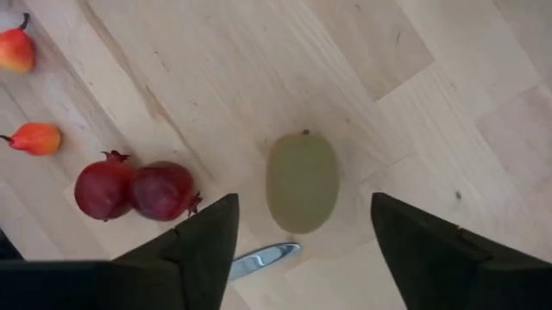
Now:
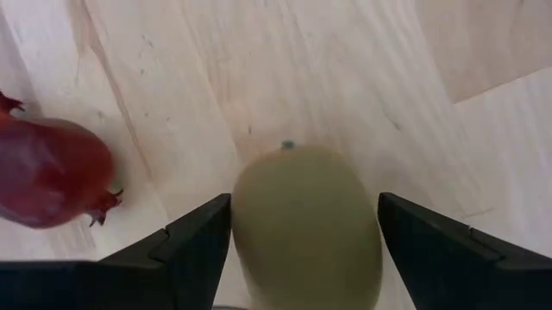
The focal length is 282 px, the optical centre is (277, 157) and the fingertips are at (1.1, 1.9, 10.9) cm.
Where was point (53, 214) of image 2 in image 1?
[172, 213]
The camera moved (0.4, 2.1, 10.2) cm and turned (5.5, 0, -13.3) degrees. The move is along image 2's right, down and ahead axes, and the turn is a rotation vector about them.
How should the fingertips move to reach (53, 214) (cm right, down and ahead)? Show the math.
In image 1: (172, 213)
Lens distortion: small
Corrected for the turn = (172, 213) rotated by (-5.5, 0, 13.3) degrees = (156, 215)
Parallax in x = 156 - 53 = 103 px
Pixels from centre = 156 - 277 = -121 px
Depth = (focal length * move right - pixels from centre * move ahead) / parallax = (282 * 0.4 - (-121) * 10.2) / 103 = (112.8 - (-1234.2)) / 103 = 1347 / 103 = 13.1 cm
Right of the camera ≈ -10.6 cm
Down from the camera ≈ 2.7 cm
Offset = (right, down, depth) - fingertips = (-10.6, 2.7, 13.1) - (1.1, 1.9, 10.9) = (-11.7, 0.8, 2.2) cm
Would the fingertips close on that exact spot? no
